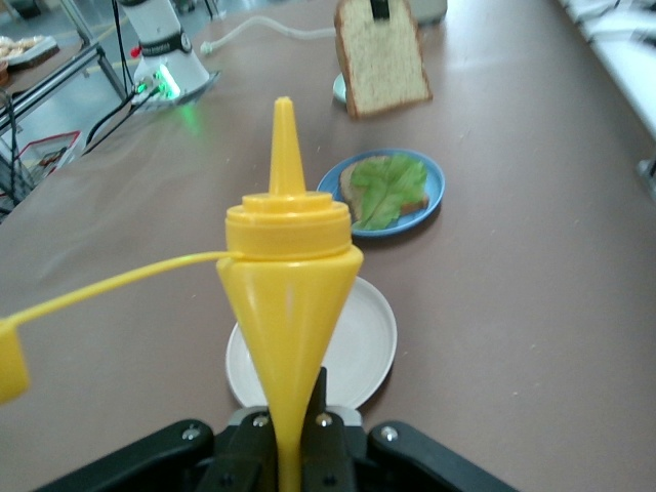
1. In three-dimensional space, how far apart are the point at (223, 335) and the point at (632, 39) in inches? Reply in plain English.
Straight line: 38.0 inches.
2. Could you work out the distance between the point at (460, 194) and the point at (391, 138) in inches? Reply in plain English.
Looks like 7.9 inches.
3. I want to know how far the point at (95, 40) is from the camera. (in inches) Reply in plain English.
The depth is 70.7 inches.
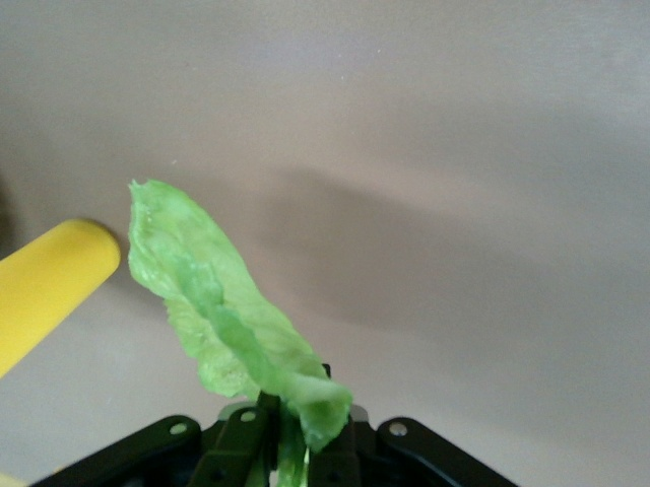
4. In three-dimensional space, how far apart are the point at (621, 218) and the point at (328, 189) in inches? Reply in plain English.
Straight line: 6.5 inches.
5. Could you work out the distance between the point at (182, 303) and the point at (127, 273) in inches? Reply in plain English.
Looks like 5.9 inches.
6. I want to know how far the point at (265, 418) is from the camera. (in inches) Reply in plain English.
The depth is 4.7 inches.
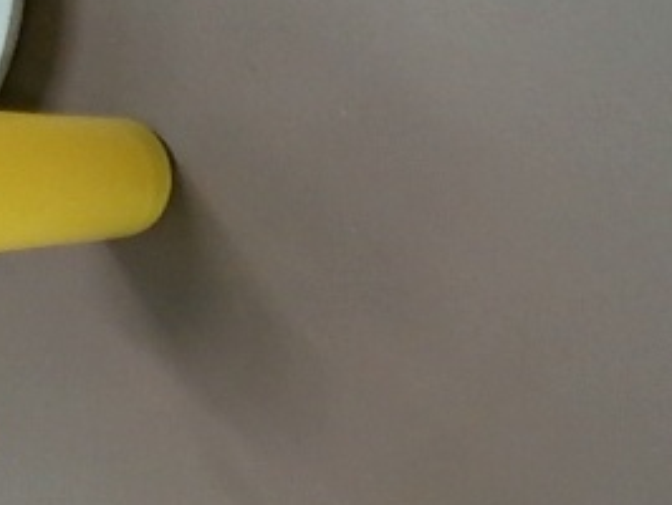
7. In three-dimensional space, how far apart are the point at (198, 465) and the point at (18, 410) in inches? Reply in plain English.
Straight line: 3.6 inches.
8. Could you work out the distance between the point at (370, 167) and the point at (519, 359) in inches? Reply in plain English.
Looks like 3.2 inches.
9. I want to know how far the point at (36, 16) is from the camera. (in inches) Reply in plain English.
The depth is 15.5 inches.
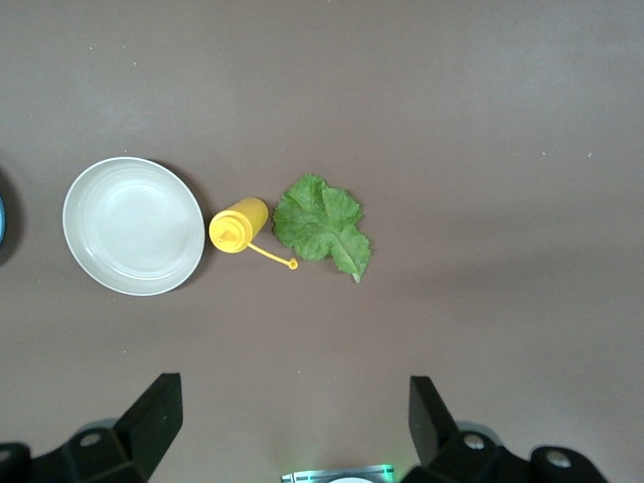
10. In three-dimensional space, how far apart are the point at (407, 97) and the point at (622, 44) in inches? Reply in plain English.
Straight line: 11.2 inches.
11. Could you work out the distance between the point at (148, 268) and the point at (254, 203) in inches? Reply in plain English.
Looks like 7.9 inches.
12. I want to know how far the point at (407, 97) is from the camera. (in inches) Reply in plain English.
The depth is 20.4 inches.
